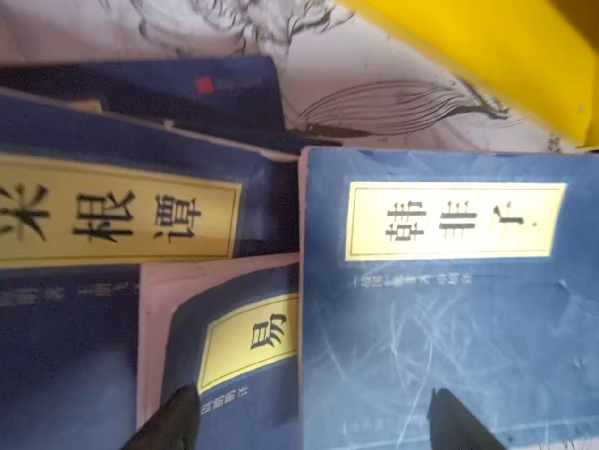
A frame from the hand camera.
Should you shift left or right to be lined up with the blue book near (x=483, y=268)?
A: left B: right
B
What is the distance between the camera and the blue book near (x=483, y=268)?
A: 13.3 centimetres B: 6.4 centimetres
A
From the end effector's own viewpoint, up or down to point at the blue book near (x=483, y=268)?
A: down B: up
B
